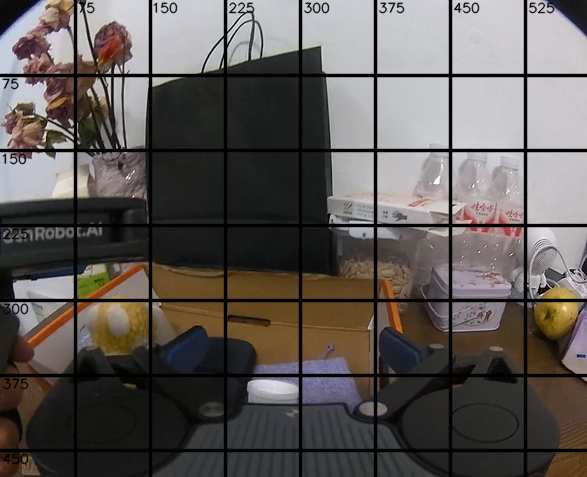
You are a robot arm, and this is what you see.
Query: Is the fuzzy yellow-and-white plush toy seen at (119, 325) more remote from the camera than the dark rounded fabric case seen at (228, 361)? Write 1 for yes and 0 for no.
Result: 0
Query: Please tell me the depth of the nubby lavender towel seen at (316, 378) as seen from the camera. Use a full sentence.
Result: Relative to the camera, the nubby lavender towel seen at (316, 378) sits at a depth of 8.9 inches.
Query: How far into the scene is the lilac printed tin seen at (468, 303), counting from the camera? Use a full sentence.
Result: Along the camera's viewing axis, the lilac printed tin seen at (468, 303) is 10.7 inches out.
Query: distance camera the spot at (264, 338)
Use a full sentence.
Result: From the lens, the spot at (264, 338) is about 12.0 inches away.
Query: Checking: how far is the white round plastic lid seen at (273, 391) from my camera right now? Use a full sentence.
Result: The distance from the camera to the white round plastic lid seen at (273, 391) comes out to 7.5 inches.
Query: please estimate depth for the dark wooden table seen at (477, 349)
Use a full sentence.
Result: Seen from the camera, the dark wooden table seen at (477, 349) lies at a depth of 10.0 inches.
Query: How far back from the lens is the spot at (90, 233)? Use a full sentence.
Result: The camera is separated from the spot at (90, 233) by 2.4 inches.
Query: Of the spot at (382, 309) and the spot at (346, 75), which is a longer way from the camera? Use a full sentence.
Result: Checking the spot at (382, 309) against the spot at (346, 75), the farther from the camera turns out to be the spot at (346, 75).
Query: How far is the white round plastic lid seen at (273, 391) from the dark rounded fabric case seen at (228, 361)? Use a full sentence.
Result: From the white round plastic lid seen at (273, 391) to the dark rounded fabric case seen at (228, 361) it is 2.1 inches.
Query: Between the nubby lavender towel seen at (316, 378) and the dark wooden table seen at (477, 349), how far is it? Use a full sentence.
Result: Going straight from the dark wooden table seen at (477, 349) to the nubby lavender towel seen at (316, 378) covers 7.7 inches.
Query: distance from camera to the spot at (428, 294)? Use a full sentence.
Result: The depth at the spot at (428, 294) is 13.0 inches.
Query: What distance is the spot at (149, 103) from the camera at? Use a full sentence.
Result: The spot at (149, 103) has a depth from the camera of 11.3 inches.
